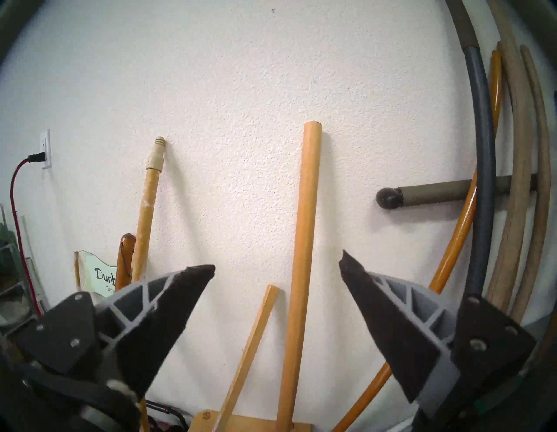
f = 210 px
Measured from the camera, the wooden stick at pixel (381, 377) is 32.0 cm away.
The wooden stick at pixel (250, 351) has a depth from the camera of 40.5 cm.
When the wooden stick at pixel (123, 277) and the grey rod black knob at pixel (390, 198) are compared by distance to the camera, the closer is the grey rod black knob.
